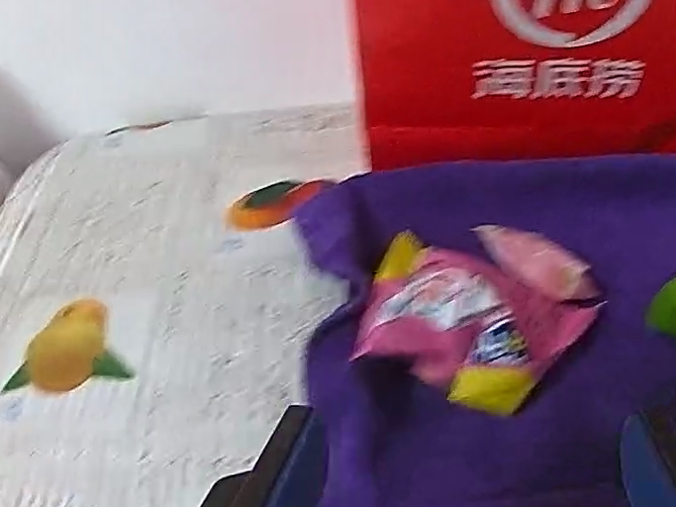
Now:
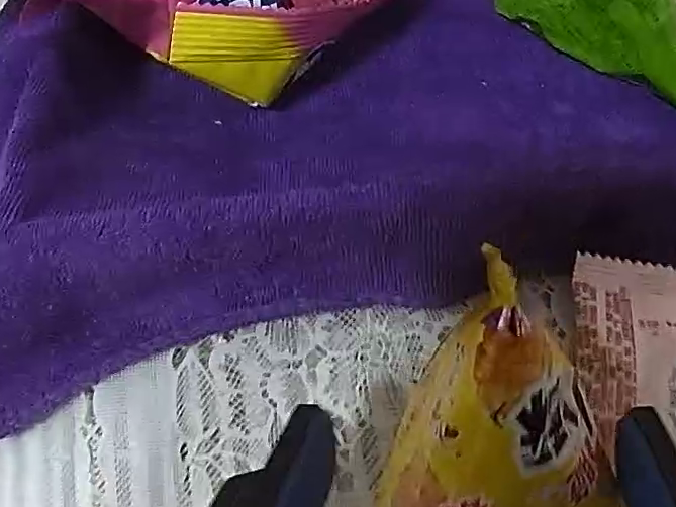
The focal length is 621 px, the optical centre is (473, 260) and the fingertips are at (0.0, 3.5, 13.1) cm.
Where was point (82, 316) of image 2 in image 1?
out of view
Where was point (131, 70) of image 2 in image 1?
[409, 390]
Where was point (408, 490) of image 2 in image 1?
out of view
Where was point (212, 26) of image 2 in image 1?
[485, 377]
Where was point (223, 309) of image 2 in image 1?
out of view
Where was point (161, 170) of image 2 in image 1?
[450, 470]
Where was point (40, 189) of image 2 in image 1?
[386, 493]
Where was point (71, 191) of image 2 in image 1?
[405, 493]
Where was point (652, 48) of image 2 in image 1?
out of view
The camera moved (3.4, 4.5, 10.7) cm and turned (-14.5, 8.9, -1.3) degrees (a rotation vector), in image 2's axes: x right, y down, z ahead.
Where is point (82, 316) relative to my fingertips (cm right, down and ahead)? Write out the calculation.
Match in image 1: out of view, so can't triangulate
Depth ≈ 12.1 cm
Right of the camera ≈ -8.9 cm
Down from the camera ≈ 1.3 cm
Offset = (right, down, depth) − fingertips = (-8.9, 1.3, 12.1) − (0.0, 3.5, 13.1) = (-8.9, -2.2, -1.0) cm
Is that point where the fingertips would close? no
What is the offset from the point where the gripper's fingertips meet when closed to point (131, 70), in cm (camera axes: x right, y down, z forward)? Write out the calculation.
Match in image 1: (409, 390)
Lens distortion: too large to triangulate
Depth ≈ 16.9 cm
Right of the camera ≈ -10.8 cm
Down from the camera ≈ -6.1 cm
Offset = (right, down, depth) − fingertips = (-10.8, -6.1, 16.9) − (0.0, 3.5, 13.1) = (-10.8, -9.6, 3.8) cm
Is that point where the fingertips would close? no
